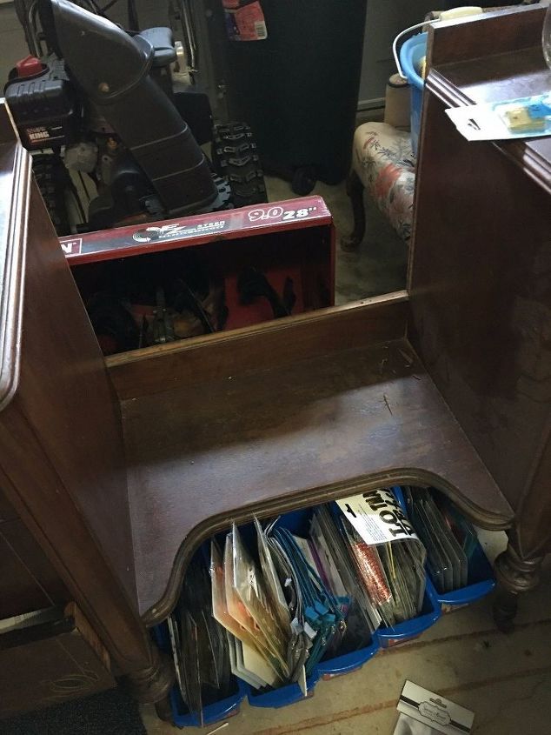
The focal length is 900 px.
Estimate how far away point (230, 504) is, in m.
1.371
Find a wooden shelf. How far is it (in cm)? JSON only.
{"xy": [286, 451], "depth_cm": 143.7}
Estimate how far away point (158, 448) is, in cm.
147.2
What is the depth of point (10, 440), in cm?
94.3
